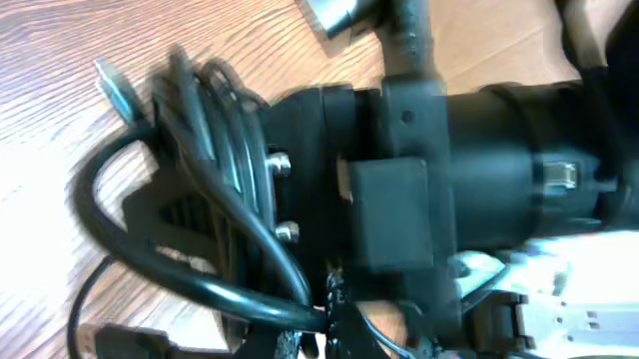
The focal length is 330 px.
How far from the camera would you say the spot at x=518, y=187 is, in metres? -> The camera is 0.098 metres from the spot at x=518, y=187.
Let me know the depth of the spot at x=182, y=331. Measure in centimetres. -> I'd estimate 29.8 centimetres.
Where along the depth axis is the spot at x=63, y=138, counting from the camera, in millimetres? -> Estimated at 284 millimetres.
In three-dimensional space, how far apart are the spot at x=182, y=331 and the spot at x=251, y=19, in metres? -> About 0.417 metres, straight-line.
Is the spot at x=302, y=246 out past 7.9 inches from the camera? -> No
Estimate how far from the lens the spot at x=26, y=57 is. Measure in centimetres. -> It's roughly 28.5 centimetres from the lens.
